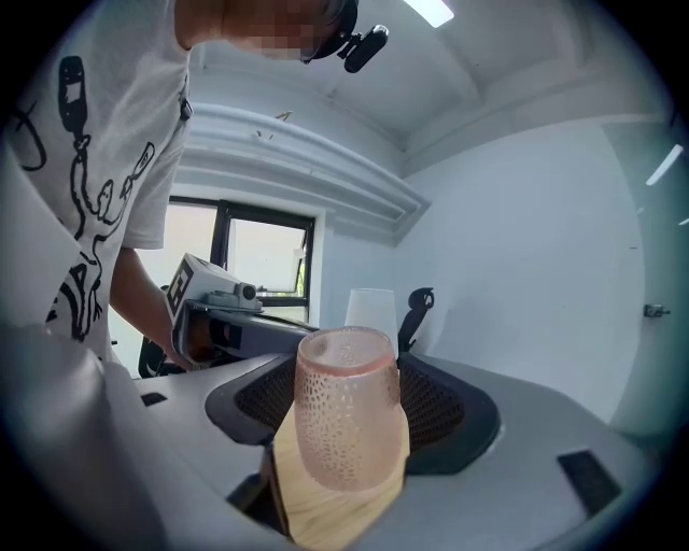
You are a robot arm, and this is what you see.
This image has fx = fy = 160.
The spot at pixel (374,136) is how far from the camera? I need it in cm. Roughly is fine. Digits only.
181
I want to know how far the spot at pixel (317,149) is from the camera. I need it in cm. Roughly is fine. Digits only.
109
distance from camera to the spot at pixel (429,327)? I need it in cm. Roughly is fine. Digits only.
154
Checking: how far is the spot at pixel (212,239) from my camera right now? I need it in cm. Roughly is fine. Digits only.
119
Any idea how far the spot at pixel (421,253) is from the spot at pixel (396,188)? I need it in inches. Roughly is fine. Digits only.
29
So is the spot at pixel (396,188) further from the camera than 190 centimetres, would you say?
No.
